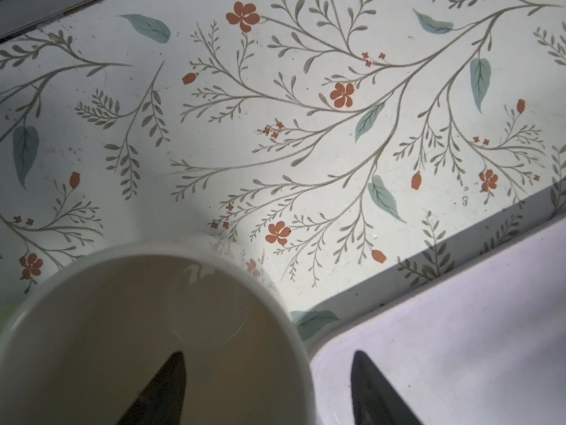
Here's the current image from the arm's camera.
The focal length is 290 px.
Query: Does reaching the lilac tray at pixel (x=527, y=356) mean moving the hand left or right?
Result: Looks like right.
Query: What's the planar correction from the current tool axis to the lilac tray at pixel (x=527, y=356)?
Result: Shift 0.163 m right and 0.072 m down.
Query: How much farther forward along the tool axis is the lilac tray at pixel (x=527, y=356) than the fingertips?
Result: Roughly 0.057 m.
